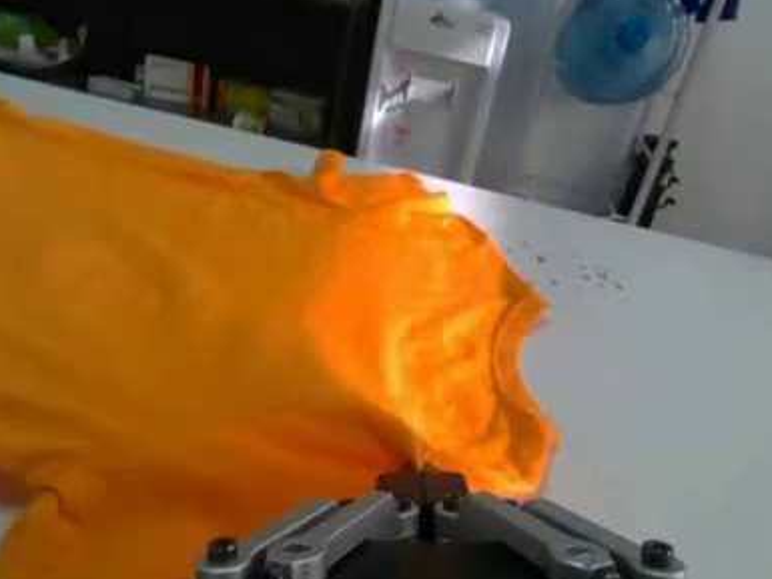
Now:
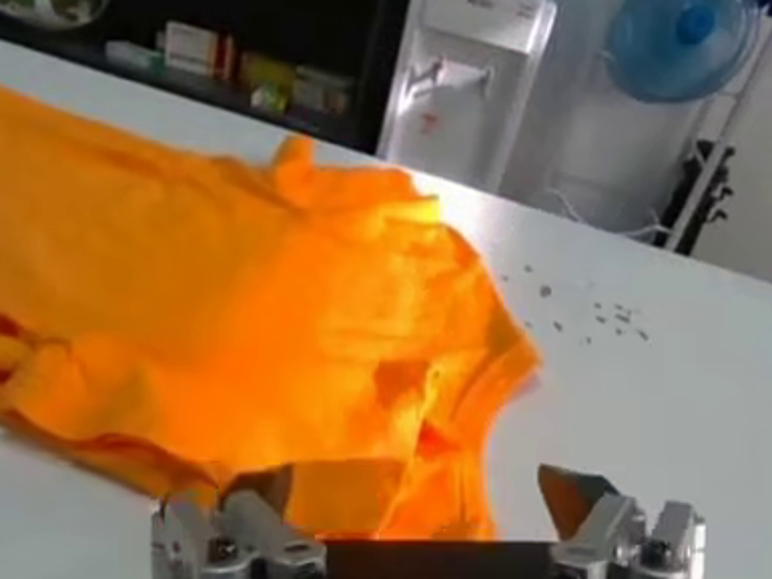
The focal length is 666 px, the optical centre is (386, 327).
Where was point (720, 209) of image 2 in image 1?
[669, 196]
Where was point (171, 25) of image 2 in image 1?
[149, 58]
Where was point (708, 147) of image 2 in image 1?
[654, 140]
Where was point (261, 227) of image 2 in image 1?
[317, 223]
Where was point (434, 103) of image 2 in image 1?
[405, 116]
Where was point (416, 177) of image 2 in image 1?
[422, 179]
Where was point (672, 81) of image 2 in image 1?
[617, 84]
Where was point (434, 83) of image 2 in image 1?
[404, 98]
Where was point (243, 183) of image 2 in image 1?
[293, 191]
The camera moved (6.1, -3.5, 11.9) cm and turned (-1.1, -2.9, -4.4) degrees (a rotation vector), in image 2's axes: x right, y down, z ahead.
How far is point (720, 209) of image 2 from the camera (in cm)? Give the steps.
Match in image 1: (669, 196)
Lens distortion: small
With the camera's turn undone = (669, 196) rotated by (1.1, 2.9, 4.4) degrees = (721, 203)
Parallax in y = 203 - 209 = -6 px, too small to triangulate
Estimated depth ~ 174.3 cm
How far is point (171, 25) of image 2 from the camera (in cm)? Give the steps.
Match in image 1: (149, 58)
Lens distortion: small
With the camera's turn undone = (149, 58) rotated by (1.1, 2.9, 4.4) degrees = (206, 31)
Parallax in x = 206 - 171 = 35 px
Pixels from centre = 206 - 386 = -180 px
Depth = (focal length * move right - pixels from centre * move ahead) / parallax = (666 * 6.1 - (-180) * 11.9) / 35 = (4062.6 - (-2142)) / 35 = 6204.6 / 35 = 177.3 cm
